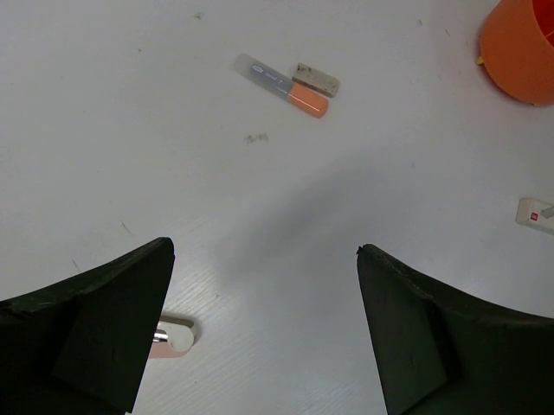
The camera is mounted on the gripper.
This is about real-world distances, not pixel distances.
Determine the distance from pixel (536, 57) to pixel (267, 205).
32.1 cm

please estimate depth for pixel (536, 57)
35.0 cm

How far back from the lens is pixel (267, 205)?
38.2 cm

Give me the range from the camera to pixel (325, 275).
37.6 cm

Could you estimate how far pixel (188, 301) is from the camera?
36.1 cm

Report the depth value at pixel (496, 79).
40.5 cm

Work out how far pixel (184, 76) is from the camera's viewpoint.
39.5 cm

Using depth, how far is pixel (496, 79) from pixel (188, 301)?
44.2 cm

